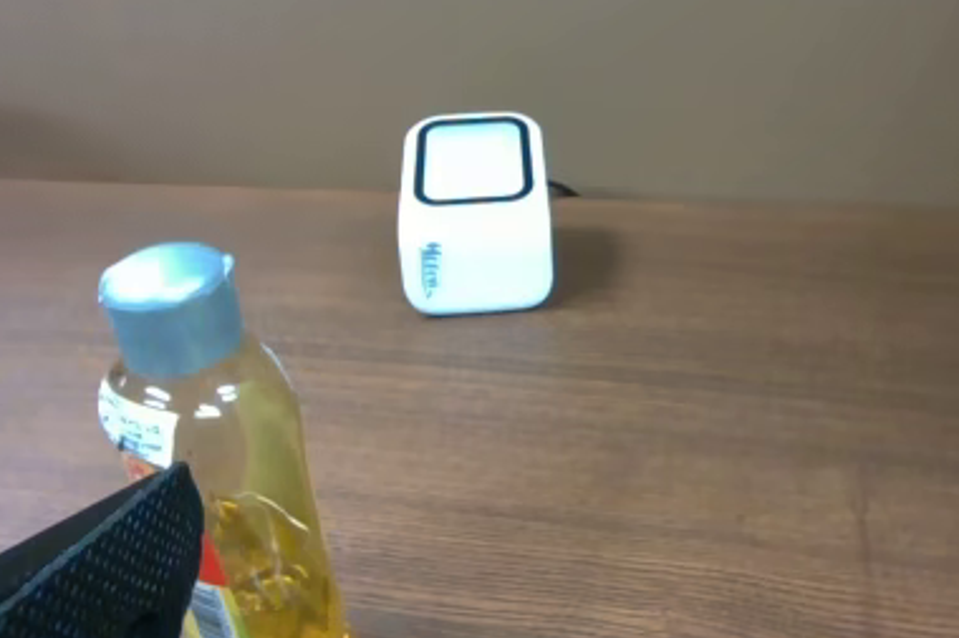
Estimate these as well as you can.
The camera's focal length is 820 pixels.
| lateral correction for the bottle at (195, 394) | left |
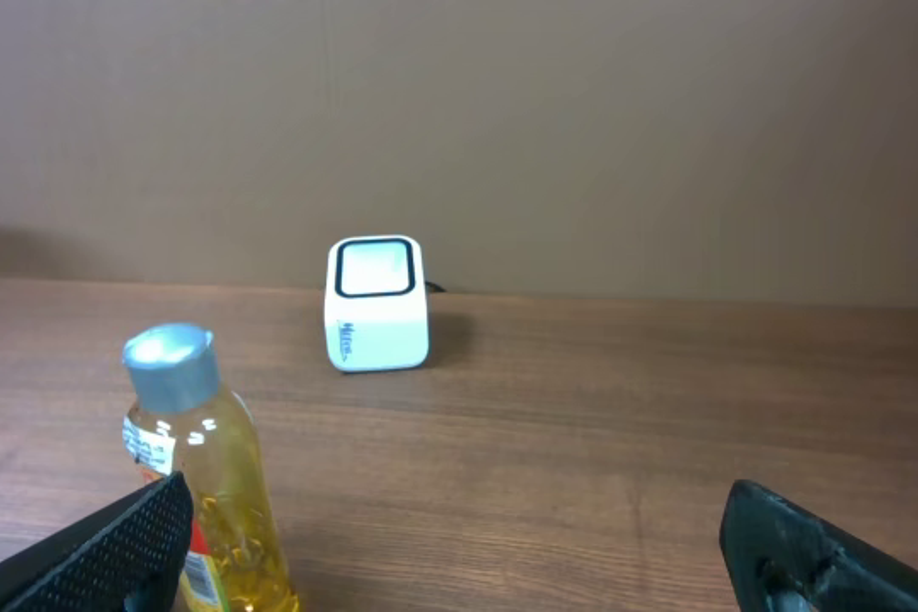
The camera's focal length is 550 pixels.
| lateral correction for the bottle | left |
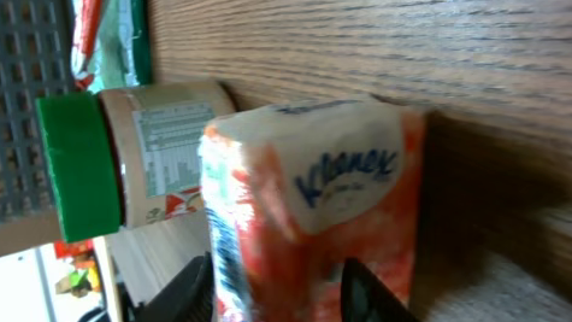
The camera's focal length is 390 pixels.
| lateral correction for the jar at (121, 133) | left |
